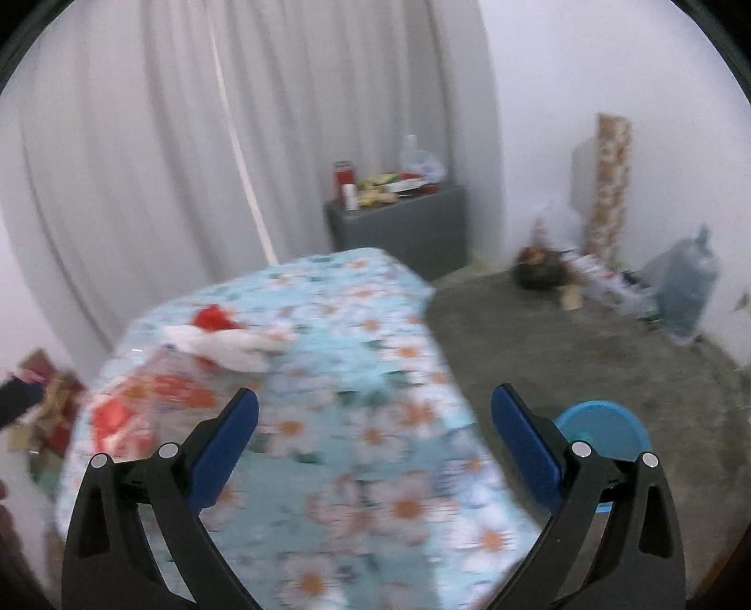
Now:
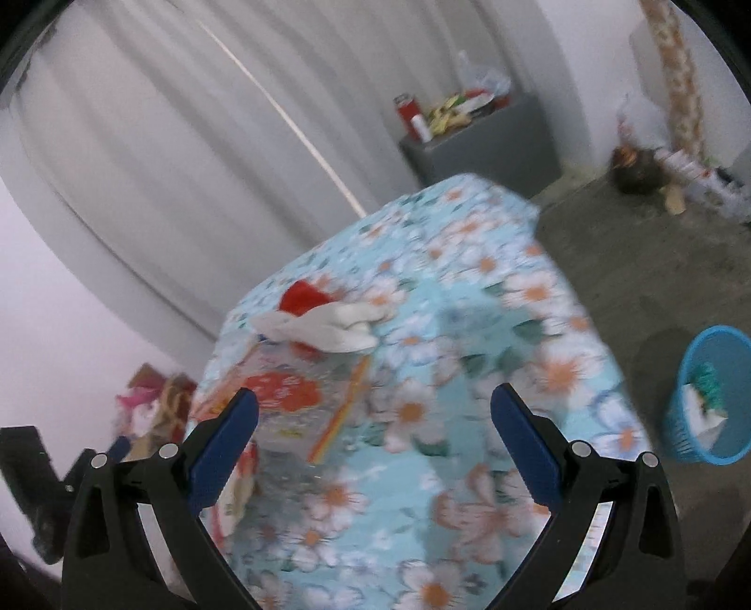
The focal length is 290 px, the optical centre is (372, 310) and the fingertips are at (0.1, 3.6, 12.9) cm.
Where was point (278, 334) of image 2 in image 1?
[187, 345]
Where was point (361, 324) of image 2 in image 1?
[260, 351]
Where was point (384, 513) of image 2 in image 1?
[263, 508]
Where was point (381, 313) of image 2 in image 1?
[277, 347]
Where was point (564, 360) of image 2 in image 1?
[422, 403]
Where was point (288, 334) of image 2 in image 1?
[196, 347]
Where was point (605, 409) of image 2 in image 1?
[455, 441]
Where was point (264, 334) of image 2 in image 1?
[173, 343]
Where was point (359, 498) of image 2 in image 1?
[240, 495]
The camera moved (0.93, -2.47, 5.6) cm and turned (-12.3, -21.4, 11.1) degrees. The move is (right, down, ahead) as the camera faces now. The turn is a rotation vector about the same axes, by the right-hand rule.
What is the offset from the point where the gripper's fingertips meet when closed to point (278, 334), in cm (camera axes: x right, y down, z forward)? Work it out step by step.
Match in image 1: (187, 345)
Lens distortion: too large to triangulate
Depth ~ 31.0 cm
Right of the camera ~ -10.4 cm
Down from the camera ~ 2.7 cm
From the fingertips = (right, down, depth) - fingertips = (-10.4, 2.7, 31.0) - (0.1, 3.6, 12.9) = (-10.5, -0.9, 18.1) cm
Between the fingers? no
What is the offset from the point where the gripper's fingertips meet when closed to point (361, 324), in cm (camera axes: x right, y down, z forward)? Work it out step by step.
Match in image 1: (260, 351)
Lens distortion: too large to triangulate
Depth ~ 29.7 cm
Right of the camera = (x - centre x) * depth / focal length = (361 - 372) * 29.7 / 290 = -1.1 cm
Down from the camera = (y - centre y) * depth / focal length = (324 - 310) * 29.7 / 290 = 1.4 cm
From the fingertips = (right, down, depth) - fingertips = (-1.1, 1.4, 29.7) - (0.1, 3.6, 12.9) = (-1.2, -2.2, 16.8) cm
Between the fingers? no
